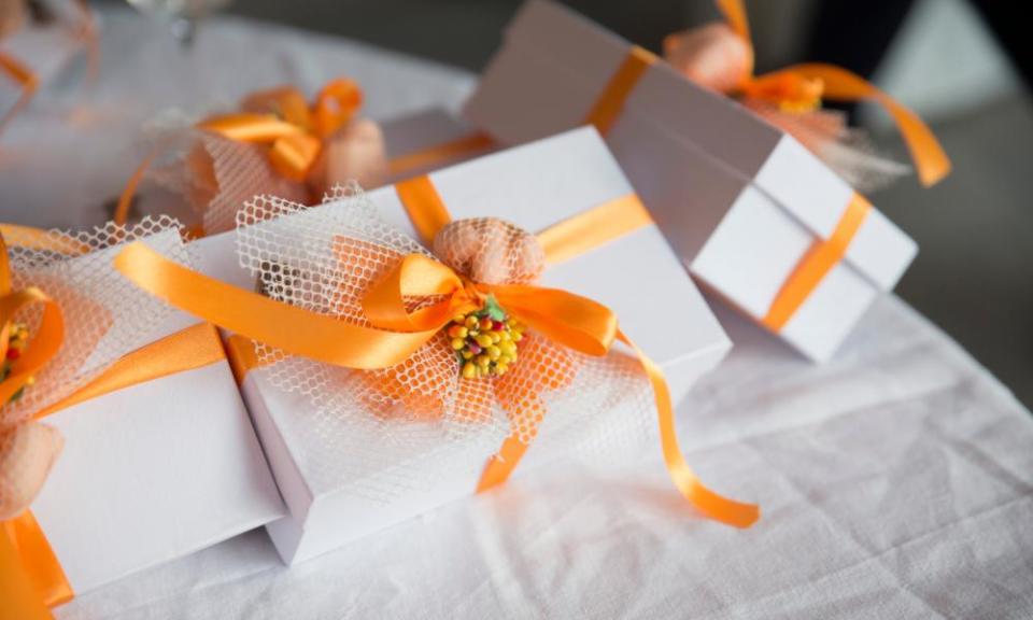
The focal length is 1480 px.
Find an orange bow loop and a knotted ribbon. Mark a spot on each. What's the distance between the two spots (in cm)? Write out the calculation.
Orange bow loop: pixel (468, 297), depth ≈ 37.6 cm
Knotted ribbon: pixel (429, 319), depth ≈ 37.4 cm
Offset in the image plane ≈ 1.1 cm
Depth offset = 37.6 - 37.4 = 0.2 cm
Distance = √(offset in the image plane² + depth offset²) = √(1.1² + 0.2²) = 1.1 cm
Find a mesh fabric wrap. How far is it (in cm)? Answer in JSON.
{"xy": [425, 385], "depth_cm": 37.3}
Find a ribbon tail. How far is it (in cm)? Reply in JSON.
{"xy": [679, 463], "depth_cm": 40.8}
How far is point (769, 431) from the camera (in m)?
0.442
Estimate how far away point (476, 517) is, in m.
0.404
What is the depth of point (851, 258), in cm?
45.3
